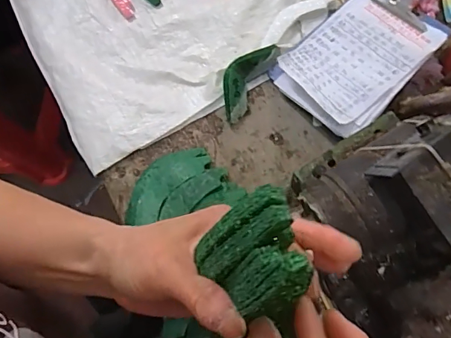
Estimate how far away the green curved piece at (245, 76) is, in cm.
61.5
